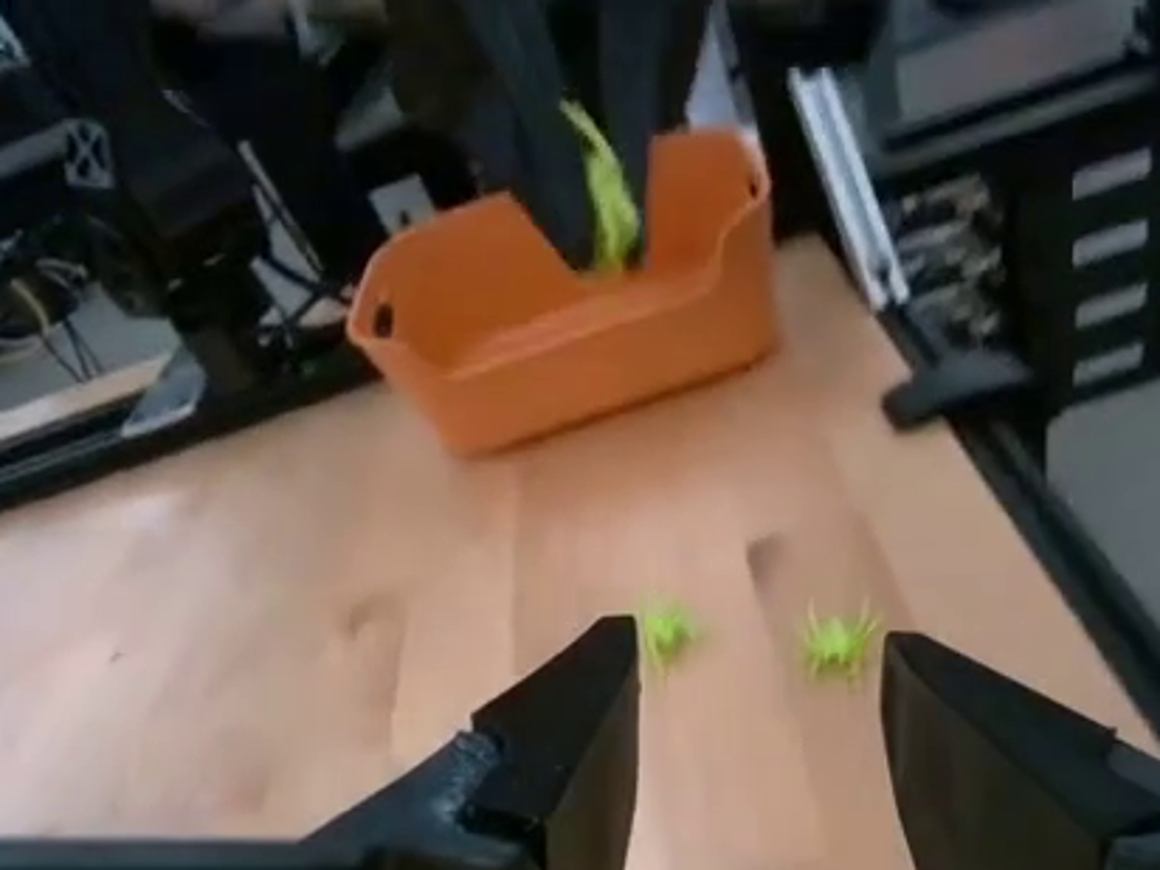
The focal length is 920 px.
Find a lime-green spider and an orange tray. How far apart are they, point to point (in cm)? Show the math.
Lime-green spider: at (840, 637), depth ≈ 29.7 cm
Orange tray: at (513, 319), depth ≈ 53.1 cm
Difference in the image plane ≈ 21.3 cm
Depth difference = 53.1 - 29.7 = 23.4 cm
Distance = sqrt(difference in the image plane^2 + depth difference^2) = sqrt(21.3^2 + 23.4^2) = 31.6 cm
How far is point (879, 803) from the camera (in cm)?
25.2
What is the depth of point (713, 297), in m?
0.409
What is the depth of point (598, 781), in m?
0.077
